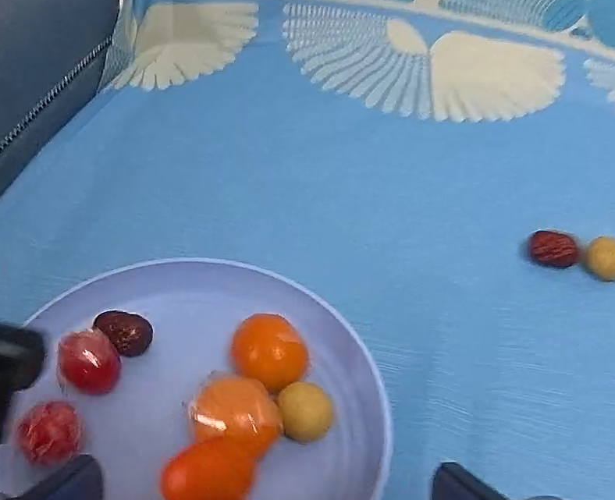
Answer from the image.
For point x=258, y=202 versus point x=421, y=288, closer to the camera is point x=421, y=288.
The vector from point x=458, y=171 to point x=258, y=202 has a length of 14.4 cm.
The range from the camera to point x=513, y=313 is 31.7 cm.
The picture puts point x=405, y=108 at a depth of 46.9 cm.
The distance between the lens and point x=248, y=416 is 23.5 cm.
The picture puts point x=458, y=171 at a depth of 40.9 cm.
The estimated distance from point x=248, y=416 to point x=318, y=281 is 11.9 cm.
As far as I can tell, point x=318, y=281 is 33.8 cm from the camera.
